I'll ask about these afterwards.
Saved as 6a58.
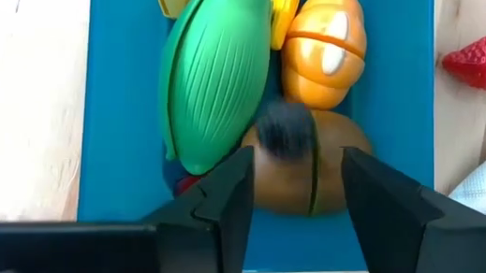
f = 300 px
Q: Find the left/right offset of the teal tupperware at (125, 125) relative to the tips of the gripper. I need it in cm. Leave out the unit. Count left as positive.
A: 7.1
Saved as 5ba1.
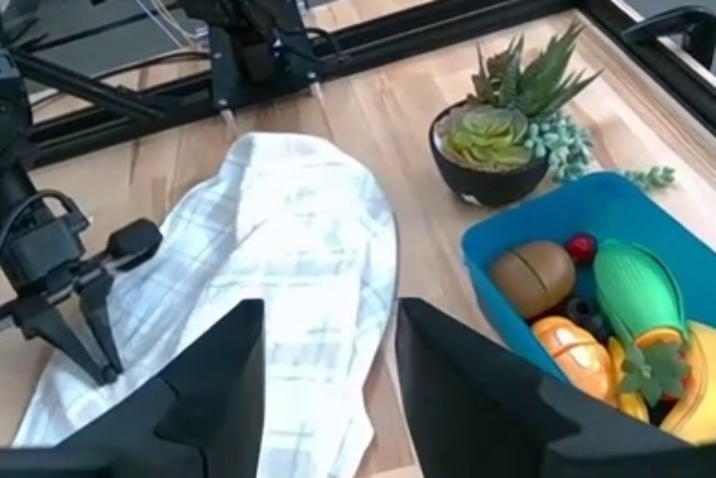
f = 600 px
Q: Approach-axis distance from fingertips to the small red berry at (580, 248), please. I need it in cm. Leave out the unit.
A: 31.3
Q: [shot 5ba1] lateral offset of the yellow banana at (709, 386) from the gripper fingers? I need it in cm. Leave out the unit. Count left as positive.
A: -23.5
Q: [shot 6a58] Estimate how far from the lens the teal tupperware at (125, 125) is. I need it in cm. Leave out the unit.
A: 12.1
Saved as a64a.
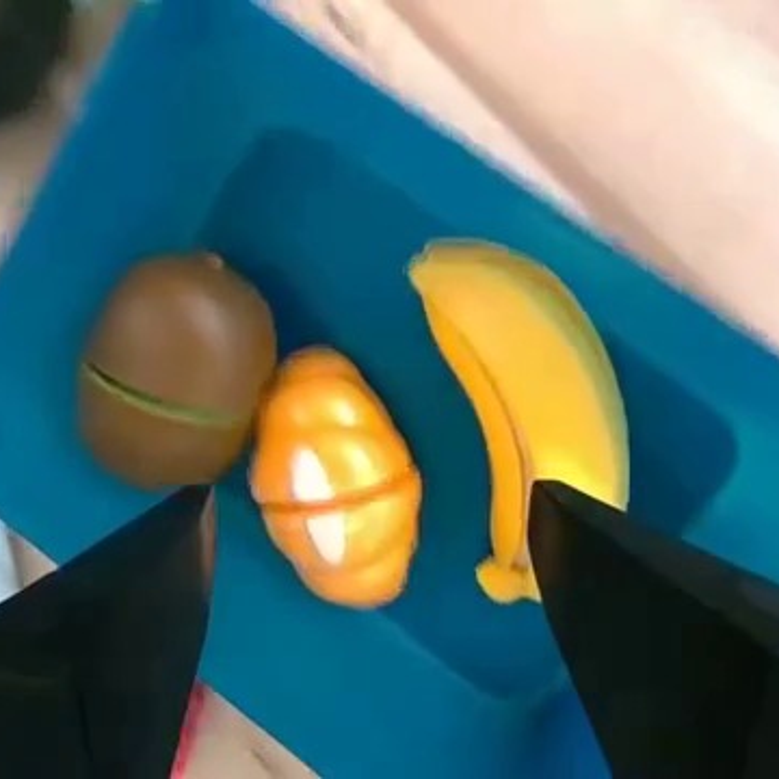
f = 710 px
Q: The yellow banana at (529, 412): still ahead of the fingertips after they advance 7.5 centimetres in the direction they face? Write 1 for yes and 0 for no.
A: 0
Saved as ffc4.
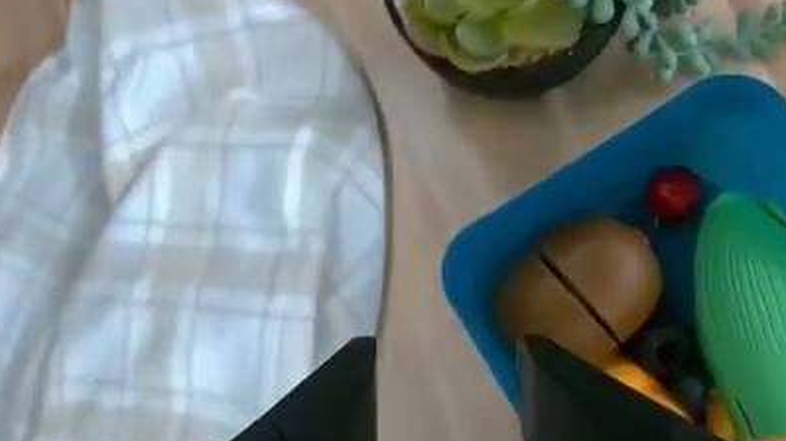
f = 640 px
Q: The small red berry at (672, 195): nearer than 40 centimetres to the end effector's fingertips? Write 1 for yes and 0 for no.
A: 1
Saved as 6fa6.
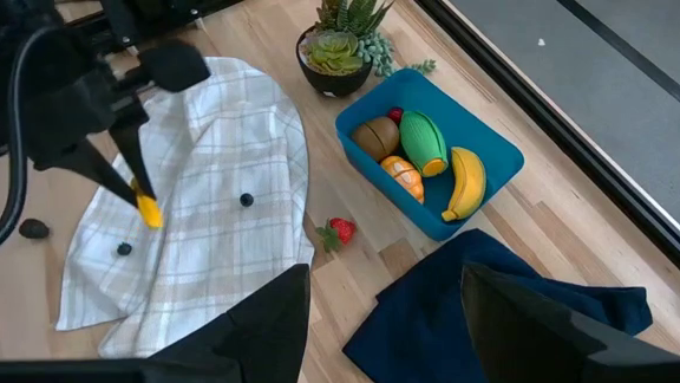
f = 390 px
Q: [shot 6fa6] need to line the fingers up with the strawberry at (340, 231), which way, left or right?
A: left
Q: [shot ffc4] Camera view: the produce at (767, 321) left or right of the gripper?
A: right
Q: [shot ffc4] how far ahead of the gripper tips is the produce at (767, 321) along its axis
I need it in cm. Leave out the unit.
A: 9.5
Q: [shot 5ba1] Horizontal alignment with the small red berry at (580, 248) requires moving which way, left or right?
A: right
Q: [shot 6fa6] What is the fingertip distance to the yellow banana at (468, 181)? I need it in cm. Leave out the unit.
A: 35.3
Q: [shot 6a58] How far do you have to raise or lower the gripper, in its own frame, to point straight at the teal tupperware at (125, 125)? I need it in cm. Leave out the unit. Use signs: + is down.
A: -0.8
